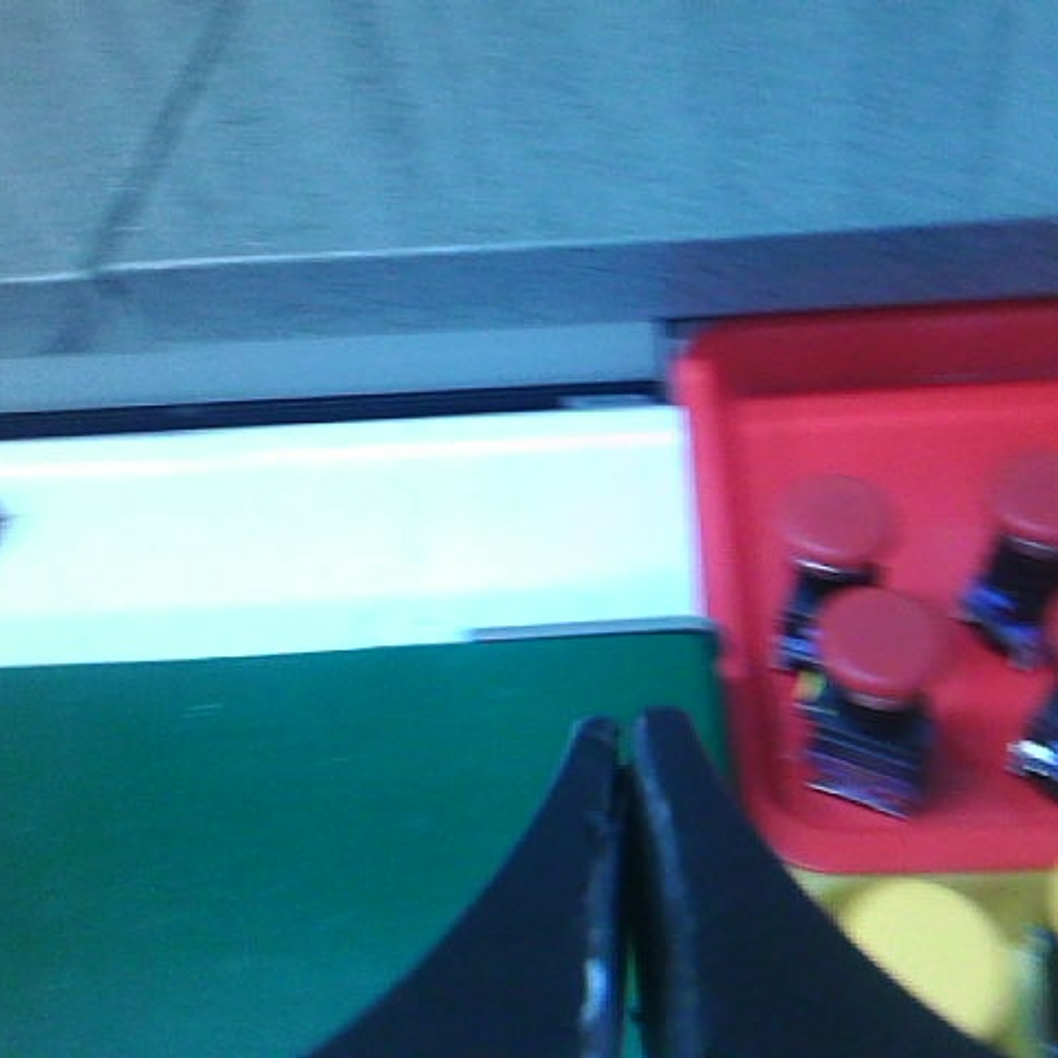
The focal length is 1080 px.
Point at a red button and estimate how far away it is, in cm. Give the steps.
Location: (838, 519)
Endpoints: (781, 523), (893, 523)
Apparent size = 893 - 781 = 112 px
Real size ~ 3.5 cm
Distance = focal length * real size / apparent size = 1080 * 3.5 / 112 = 33.8 cm
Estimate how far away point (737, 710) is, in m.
0.350
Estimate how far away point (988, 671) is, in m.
0.393
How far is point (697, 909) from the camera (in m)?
0.076
